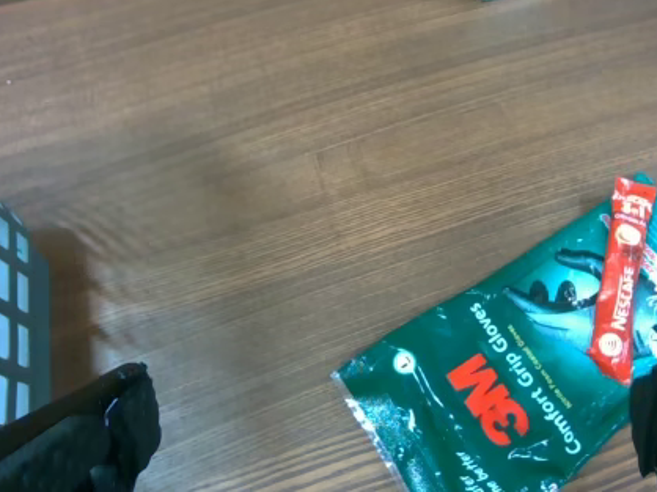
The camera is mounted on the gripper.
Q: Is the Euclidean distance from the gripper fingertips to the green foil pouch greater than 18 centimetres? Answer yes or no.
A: yes
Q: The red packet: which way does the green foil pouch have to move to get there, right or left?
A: right
